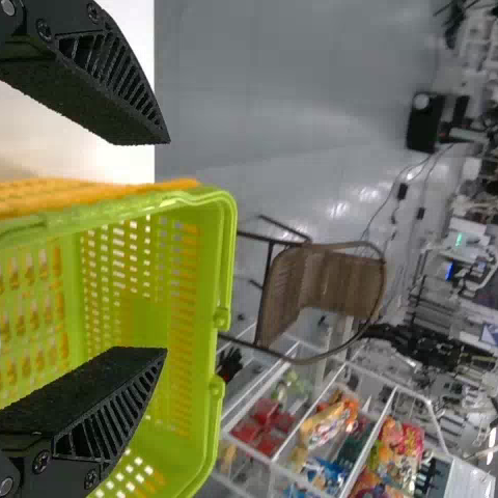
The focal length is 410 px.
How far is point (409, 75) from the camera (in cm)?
374.2
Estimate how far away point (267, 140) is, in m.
2.03
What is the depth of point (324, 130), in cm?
255.0
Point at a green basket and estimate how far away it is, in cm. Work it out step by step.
Position in the image: (80, 280)
Endpoints: (0, 341), (216, 341)
Size in pixels = 216 - 0 = 216 px
Actual size: about 22.0 cm
Distance = focal length * actual size / size in pixels = 410 * 22.0 / 216 = 41.8 cm
